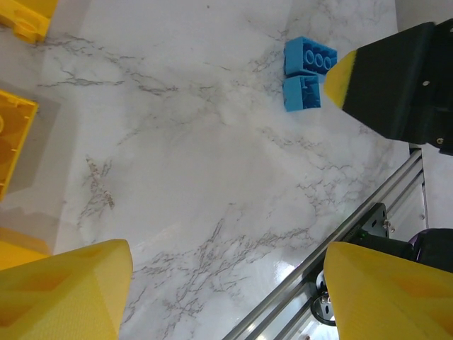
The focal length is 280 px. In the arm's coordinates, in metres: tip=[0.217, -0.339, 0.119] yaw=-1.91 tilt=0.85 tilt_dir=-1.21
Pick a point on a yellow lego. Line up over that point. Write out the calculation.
Yellow lego: at (29, 17)
Where the gripper would land: (118, 212)
Error right in the image: about -0.049 m
Error up in the image: about 0.096 m
Image right, in the arm's axes = (cos(yaw), sin(yaw)) = (cos(-1.91), sin(-1.91)) = (-0.333, -0.943)
Image up, in the arm's axes = (-sin(yaw), cos(yaw)) = (0.943, -0.333)
Move = error right * image right + error up * image up = -0.049 * (-0.333, -0.943) + 0.096 * (0.943, -0.333) = (0.107, 0.014) m
New position = tip + move = (0.217, -0.339) + (0.107, 0.014) = (0.324, -0.325) m
Distance to move = sqrt(0.107^2 + 0.014^2) = 0.108 m
Already lined up (within 0.02 m)? 0.108 >= 0.02, so no
